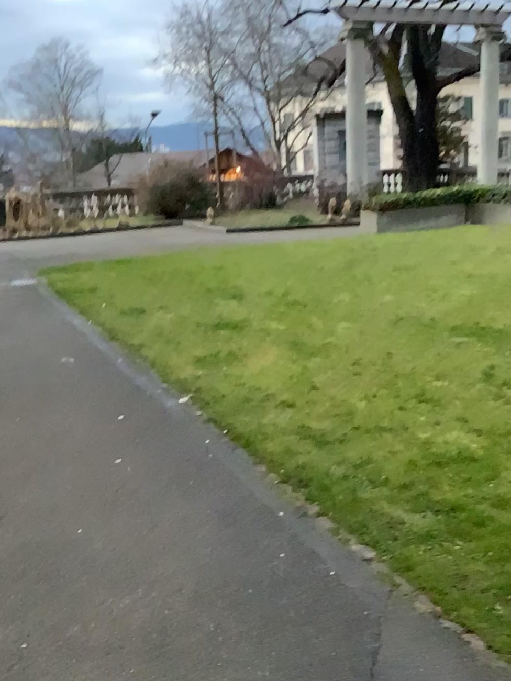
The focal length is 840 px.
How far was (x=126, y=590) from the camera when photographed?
9.99 feet

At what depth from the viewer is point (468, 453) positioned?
406cm

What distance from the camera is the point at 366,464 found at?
4090mm

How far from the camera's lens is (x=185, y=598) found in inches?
117

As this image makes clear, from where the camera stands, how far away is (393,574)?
119 inches

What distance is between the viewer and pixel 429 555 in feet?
10.4

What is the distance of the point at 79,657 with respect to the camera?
263 cm

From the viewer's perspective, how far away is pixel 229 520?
144 inches

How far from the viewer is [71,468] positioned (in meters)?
4.40
